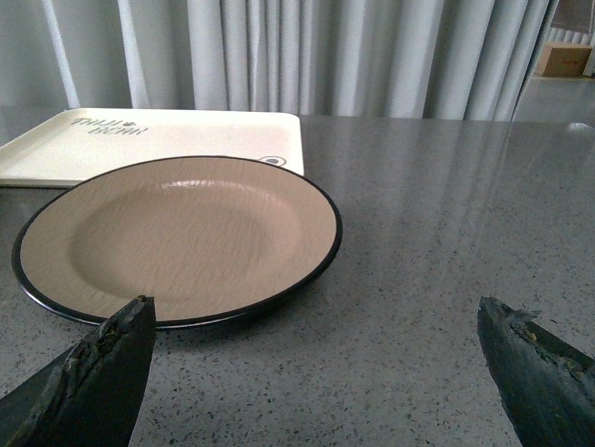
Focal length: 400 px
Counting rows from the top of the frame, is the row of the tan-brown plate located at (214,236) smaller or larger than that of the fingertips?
smaller
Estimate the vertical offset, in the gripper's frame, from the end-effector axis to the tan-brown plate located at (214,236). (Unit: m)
down by 0.104 meters
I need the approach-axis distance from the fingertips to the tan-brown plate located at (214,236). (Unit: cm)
19.5 centimeters
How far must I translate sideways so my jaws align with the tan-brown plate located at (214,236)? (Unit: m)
left by 0.058 meters
